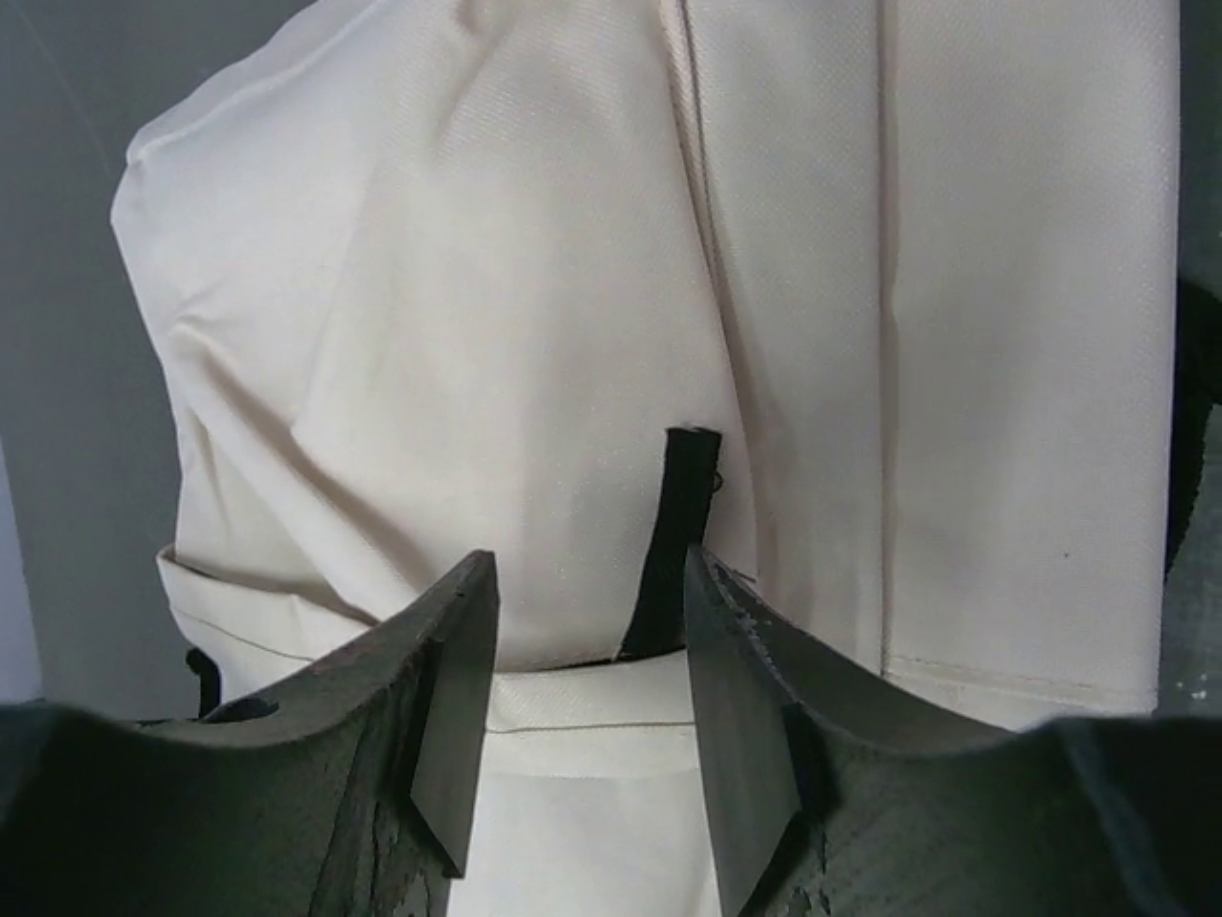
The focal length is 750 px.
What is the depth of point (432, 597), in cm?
11.6
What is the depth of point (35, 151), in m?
0.457
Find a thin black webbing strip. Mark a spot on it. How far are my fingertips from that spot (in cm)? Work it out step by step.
Where the fingertips would meet: at (592, 566), depth ≈ 14.9 cm
Thin black webbing strip: at (690, 469), depth ≈ 15.0 cm
Ahead = object depth − fingertip depth = 15.0 − 14.9 = 0.1 cm
Right of the fingertips ≈ 2.0 cm
Down from the fingertips ≈ -1.9 cm
Distance = √(ahead² + right² + down²) = √(0.1² + 2.0² + (-1.9)²) = 2.8 cm
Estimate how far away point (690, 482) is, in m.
0.150
